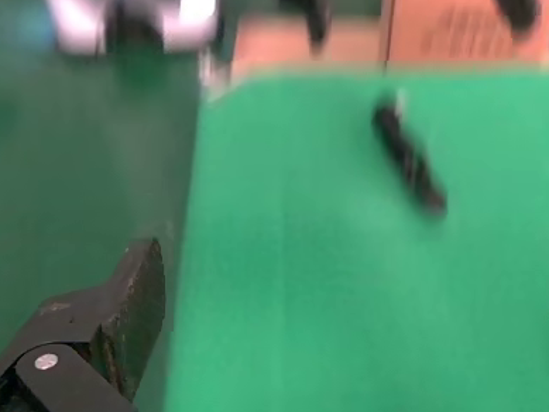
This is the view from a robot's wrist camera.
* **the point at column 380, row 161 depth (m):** 0.692
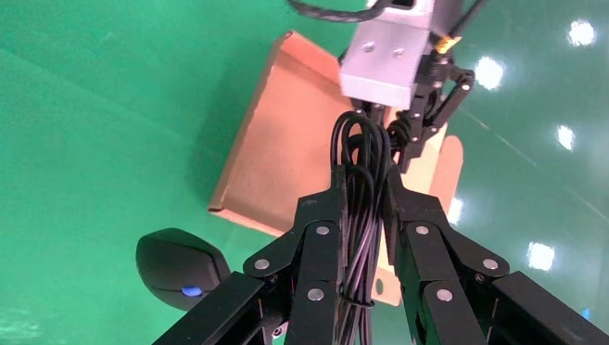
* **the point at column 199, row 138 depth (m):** 0.492
